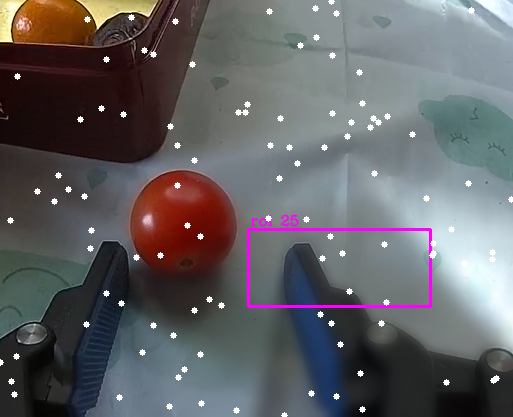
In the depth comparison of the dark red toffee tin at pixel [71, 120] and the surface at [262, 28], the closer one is the dark red toffee tin at pixel [71, 120].
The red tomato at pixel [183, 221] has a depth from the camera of 11.0 centimetres.
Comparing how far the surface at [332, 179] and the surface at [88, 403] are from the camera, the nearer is the surface at [88, 403].
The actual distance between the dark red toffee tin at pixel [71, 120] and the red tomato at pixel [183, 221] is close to 5.7 centimetres.
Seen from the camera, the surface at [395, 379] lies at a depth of 7.1 centimetres.
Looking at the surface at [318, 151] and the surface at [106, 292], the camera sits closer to the surface at [106, 292].
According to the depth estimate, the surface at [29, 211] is 13.1 centimetres from the camera.
